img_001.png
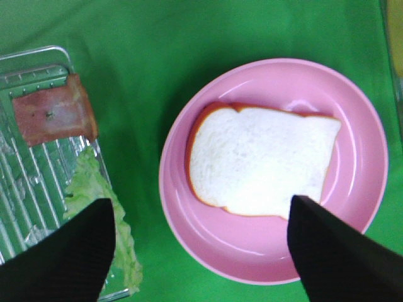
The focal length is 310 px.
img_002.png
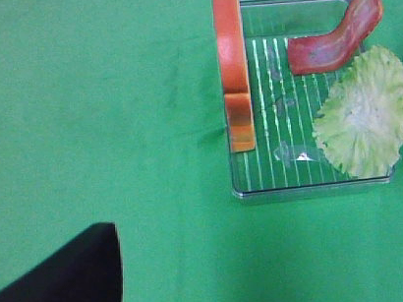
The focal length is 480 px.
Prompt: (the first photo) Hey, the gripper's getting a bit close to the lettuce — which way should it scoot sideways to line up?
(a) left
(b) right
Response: a

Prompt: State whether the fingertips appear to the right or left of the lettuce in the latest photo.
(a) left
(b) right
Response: a

